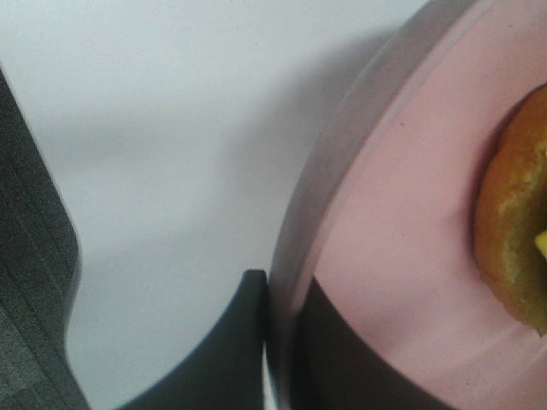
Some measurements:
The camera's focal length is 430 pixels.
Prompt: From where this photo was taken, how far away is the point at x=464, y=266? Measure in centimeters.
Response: 14.8 centimeters

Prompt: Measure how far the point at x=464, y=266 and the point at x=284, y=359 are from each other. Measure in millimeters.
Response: 83 millimeters

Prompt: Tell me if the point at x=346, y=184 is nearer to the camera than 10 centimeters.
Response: Yep

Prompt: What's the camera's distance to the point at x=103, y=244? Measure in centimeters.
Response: 18.1 centimeters

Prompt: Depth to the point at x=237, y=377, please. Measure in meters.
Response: 0.068 meters

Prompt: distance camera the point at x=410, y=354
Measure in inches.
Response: 5.7 inches

